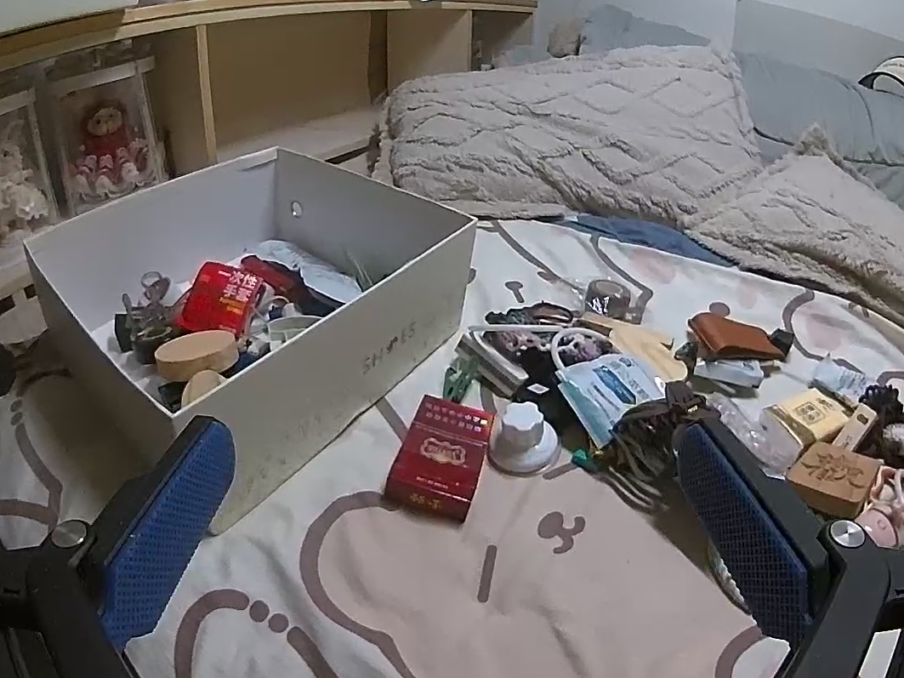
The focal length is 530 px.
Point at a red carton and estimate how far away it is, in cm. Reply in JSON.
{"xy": [437, 466], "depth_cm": 32.2}
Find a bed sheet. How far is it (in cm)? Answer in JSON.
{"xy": [560, 639], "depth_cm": 23.0}
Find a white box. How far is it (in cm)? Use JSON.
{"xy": [286, 405], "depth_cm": 29.6}
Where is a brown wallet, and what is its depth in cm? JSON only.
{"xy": [725, 339], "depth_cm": 42.2}
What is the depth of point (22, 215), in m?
0.509
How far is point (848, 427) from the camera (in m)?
0.323
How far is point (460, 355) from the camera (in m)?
0.444
